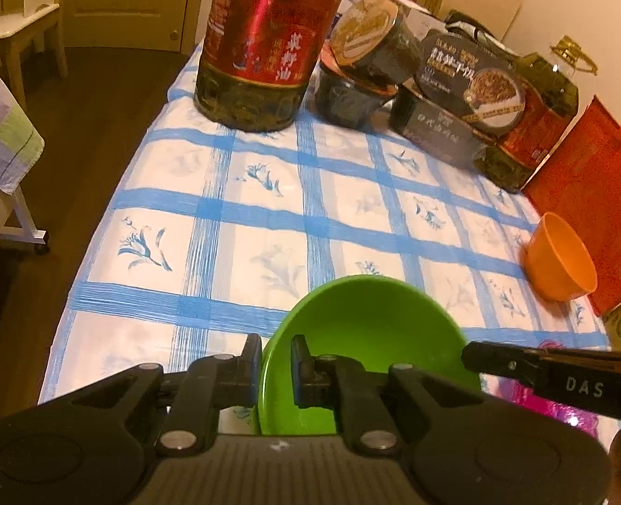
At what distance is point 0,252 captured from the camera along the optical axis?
647 millimetres

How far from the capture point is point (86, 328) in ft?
0.715

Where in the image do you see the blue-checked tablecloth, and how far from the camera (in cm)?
[270, 225], 34.0 cm

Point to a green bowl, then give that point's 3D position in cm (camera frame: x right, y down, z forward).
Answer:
(373, 331), at (4.4, 5.3, 22.8)

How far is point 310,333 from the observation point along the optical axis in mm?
209

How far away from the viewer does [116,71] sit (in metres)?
1.233

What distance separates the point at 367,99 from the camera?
469 mm

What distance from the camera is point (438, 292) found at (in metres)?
0.366

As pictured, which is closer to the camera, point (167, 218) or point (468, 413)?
point (468, 413)

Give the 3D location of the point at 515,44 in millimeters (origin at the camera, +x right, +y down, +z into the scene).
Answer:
(1138, -1110, 1348)

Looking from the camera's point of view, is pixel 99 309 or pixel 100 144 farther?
pixel 100 144

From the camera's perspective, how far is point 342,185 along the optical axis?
419 mm

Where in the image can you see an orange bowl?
[561, 257]

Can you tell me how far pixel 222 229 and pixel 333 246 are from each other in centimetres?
11.4

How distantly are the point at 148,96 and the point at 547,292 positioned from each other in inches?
56.39

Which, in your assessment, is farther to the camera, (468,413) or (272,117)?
(272,117)

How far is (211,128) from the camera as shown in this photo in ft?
1.342

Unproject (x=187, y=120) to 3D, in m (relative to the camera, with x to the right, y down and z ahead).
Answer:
(-0.159, -0.176, 0.408)

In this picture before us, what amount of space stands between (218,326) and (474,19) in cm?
185.0

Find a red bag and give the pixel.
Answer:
(595, 188)

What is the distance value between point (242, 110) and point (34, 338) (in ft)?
2.268
